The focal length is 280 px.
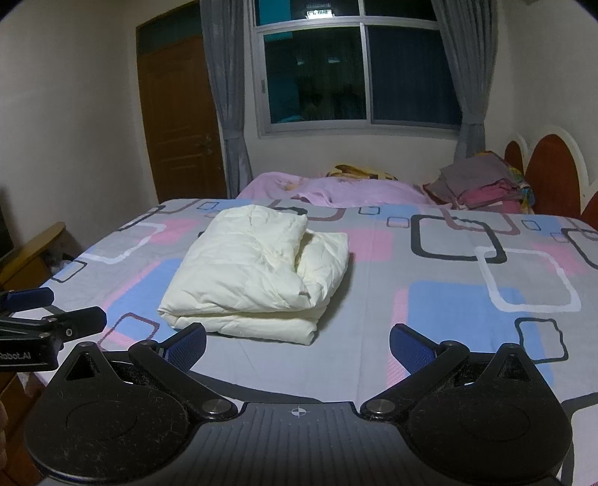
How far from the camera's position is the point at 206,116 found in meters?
2.061

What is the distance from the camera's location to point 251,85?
1939mm

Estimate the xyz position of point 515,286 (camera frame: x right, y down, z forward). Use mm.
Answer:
(402, 55, 410)

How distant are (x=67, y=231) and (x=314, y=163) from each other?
85.84 inches

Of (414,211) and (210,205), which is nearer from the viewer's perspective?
(414,211)

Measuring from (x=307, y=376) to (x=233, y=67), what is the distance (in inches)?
87.51

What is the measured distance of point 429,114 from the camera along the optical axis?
1.827 metres

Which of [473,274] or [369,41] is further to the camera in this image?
[369,41]

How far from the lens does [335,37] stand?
1.684 meters

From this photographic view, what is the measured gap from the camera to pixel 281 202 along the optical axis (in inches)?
34.29

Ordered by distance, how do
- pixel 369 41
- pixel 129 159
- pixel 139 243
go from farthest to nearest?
1. pixel 129 159
2. pixel 369 41
3. pixel 139 243

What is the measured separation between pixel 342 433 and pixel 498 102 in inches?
99.42

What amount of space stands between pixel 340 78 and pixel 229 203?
5.453 ft

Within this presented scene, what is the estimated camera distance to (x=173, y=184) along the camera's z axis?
7.968ft

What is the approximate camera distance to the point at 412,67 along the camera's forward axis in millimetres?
1678

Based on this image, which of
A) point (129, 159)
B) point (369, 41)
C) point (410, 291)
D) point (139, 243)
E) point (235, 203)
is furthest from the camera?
point (129, 159)

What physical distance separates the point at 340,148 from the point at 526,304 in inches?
76.79

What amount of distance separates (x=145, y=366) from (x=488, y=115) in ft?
8.132

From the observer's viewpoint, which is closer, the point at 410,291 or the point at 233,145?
the point at 410,291

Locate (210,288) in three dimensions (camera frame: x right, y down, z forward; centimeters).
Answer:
(-13.4, 4.5, 38.7)

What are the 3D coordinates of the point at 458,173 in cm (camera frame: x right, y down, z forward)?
(106.8, -57.3, 162.2)

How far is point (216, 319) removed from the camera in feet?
1.229

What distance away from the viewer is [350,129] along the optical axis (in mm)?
2003
